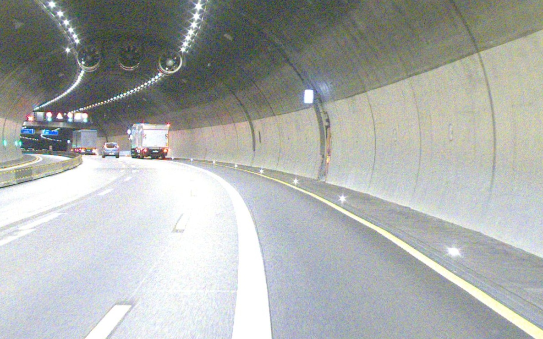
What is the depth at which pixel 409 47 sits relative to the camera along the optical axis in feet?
118

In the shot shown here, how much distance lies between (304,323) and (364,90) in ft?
121

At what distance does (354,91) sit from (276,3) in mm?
4490

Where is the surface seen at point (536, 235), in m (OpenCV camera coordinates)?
(3.76, 0.93, 22.21)

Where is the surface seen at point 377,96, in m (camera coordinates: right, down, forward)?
(3.19, -2.16, 47.03)

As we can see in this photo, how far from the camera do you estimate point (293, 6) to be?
168 feet

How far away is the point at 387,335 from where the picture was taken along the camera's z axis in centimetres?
1229

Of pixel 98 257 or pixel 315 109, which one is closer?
pixel 98 257

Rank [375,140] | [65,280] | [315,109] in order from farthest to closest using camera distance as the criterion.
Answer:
[315,109]
[375,140]
[65,280]

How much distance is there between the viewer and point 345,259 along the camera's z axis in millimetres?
20395

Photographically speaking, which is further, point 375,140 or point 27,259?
point 375,140

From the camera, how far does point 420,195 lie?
3686 centimetres

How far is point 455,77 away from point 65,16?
46.0m

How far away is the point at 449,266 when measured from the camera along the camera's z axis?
19111 mm

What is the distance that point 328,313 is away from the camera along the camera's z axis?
46.6 feet

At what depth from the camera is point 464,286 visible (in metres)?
16.7

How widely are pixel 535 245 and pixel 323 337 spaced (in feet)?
33.9

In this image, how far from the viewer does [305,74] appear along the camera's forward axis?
6637 centimetres

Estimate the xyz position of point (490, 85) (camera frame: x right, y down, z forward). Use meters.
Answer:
(3.79, -1.44, 27.09)

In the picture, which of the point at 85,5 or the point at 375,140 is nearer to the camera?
the point at 375,140

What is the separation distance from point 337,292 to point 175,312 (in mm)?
2319

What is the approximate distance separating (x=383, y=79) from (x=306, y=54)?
16543 millimetres

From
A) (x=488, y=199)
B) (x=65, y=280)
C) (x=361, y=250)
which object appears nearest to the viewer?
(x=65, y=280)
